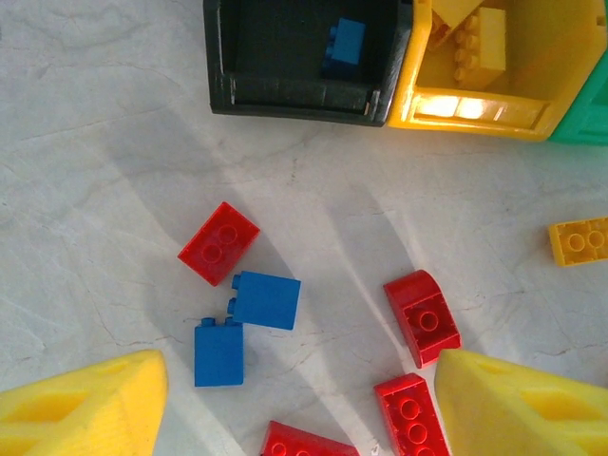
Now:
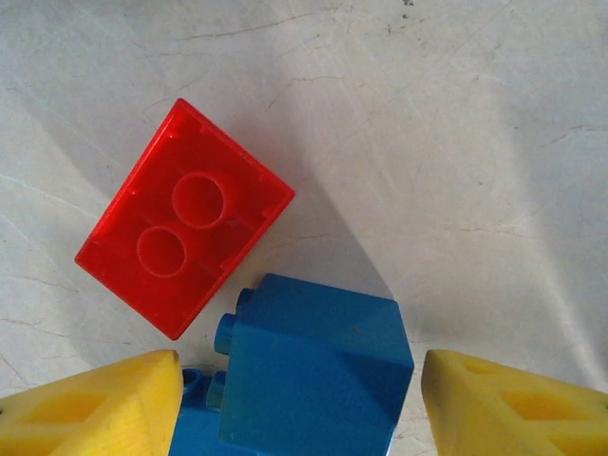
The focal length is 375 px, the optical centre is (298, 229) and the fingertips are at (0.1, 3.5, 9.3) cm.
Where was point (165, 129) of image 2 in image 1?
[218, 211]
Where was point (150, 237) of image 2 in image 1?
[207, 248]
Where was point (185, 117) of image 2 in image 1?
[225, 207]
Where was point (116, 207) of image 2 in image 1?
[196, 237]
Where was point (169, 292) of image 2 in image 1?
[213, 268]
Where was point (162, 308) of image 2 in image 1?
[210, 274]
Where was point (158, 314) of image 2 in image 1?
[208, 277]
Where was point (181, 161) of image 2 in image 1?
[222, 221]
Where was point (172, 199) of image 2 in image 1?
[217, 234]
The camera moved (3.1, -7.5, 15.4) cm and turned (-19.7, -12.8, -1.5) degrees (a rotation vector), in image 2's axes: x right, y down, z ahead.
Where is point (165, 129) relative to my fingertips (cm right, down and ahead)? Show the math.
In image 1: (218, 211)
Lens distortion: small
Without the rotation = (218, 211) rotated by (19.7, 12.8, 1.5) degrees = (303, 74)
Disparity in x = 303 − 165 = 138 px
Pixels from centre = 303 − 298 = 5 px
Depth = (focal length × move right − pixels from centre × move ahead) ÷ disparity = (375 × 3.1 − 5 × 15.4) ÷ 138 = (1162.5 − 77) ÷ 138 = 1085.5 ÷ 138 = 7.9 cm
Right of the camera = (x − centre x) × depth ÷ focal length = (165 − 298) × 7.9 ÷ 375 = -2.8 cm
Down from the camera = (y − centre y) × depth ÷ focal length = (129 − 229) × 7.9 ÷ 375 = -2.1 cm
From the fingertips = (right, down, depth) − fingertips = (-2.8, -2.1, 7.9) − (0.1, 3.5, 9.3) = (-2.9, -5.6, -1.4) cm
Would the fingertips close on that exact spot? no
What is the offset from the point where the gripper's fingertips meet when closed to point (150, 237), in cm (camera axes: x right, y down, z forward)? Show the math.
In image 1: (207, 248)
Lens distortion: small
Without the rotation = (207, 248) rotated by (19.7, 12.8, 1.5) degrees = (293, 115)
Disparity in x = 293 − 150 = 143 px
Pixels from centre = 293 − 298 = -5 px
Depth = (focal length × move right − pixels from centre × move ahead) ÷ disparity = (375 × 3.1 − (-5) × 15.4) ÷ 143 = (1162.5 − (-77)) ÷ 143 = 1239.5 ÷ 143 = 8.7 cm
Right of the camera = (x − centre x) × depth ÷ focal length = (150 − 298) × 8.7 ÷ 375 = -3.4 cm
Down from the camera = (y − centre y) × depth ÷ focal length = (237 − 229) × 8.7 ÷ 375 = 0.2 cm
From the fingertips = (right, down, depth) − fingertips = (-3.4, 0.2, 8.7) − (0.1, 3.5, 9.3) = (-3.5, -3.3, -0.6) cm
Would the fingertips close on that exact spot? no
